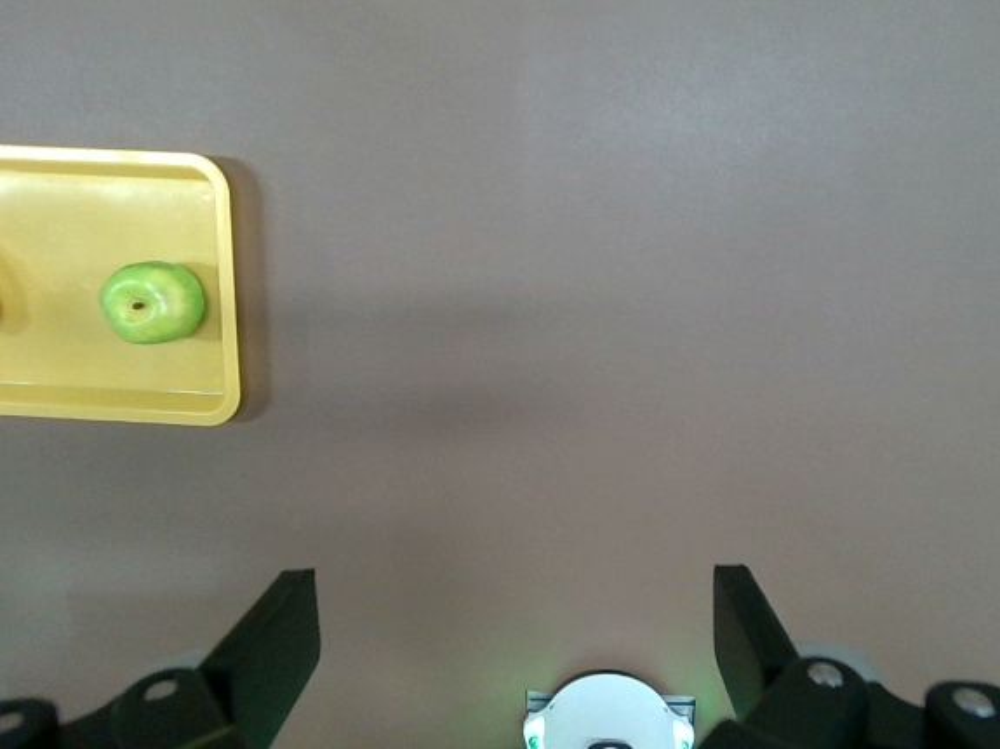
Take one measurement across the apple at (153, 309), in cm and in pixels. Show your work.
Real size ≈ 7.6 cm
Opposite edges: (153, 261), (153, 343)
Size in pixels = 343 − 261 = 82 px
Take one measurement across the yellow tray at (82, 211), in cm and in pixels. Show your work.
Real size ≈ 26.5 cm
Opposite edges: (120, 152), (120, 419)
Size in pixels = 419 − 152 = 267 px
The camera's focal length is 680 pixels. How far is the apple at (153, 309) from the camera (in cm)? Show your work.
Distance = focal length × real size ÷ size in pixels = 680 × 7.6 ÷ 82 = 63.0 cm
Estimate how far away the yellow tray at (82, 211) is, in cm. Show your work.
Distance = focal length × real size ÷ size in pixels = 680 × 26.5 ÷ 267 = 67.5 cm
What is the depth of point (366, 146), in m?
0.635
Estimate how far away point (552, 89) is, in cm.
61.6
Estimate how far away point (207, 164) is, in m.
0.618
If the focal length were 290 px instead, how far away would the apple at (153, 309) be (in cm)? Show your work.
Distance = focal length × real size ÷ size in pixels = 290 × 7.6 ÷ 82 = 26.9 cm
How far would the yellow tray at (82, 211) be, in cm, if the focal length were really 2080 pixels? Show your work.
Distance = focal length × real size ÷ size in pixels = 2080 × 26.5 ÷ 267 = 206.4 cm
